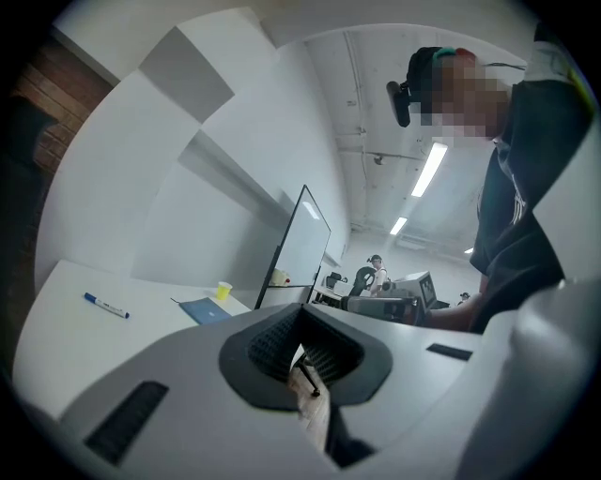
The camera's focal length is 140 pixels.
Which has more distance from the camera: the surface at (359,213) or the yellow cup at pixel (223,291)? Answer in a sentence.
It's the surface at (359,213).

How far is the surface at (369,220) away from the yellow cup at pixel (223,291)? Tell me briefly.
Straight line: 4.81 meters.

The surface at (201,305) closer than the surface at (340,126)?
Yes

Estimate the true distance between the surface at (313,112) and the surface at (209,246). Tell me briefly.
1.65 meters or so.

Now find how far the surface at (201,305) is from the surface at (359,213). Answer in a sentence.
I get 4.39 meters.

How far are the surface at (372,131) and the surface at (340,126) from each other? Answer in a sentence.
It comes to 0.48 meters.

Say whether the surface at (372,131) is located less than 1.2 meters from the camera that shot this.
No

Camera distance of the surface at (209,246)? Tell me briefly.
Estimated at 0.83 meters.

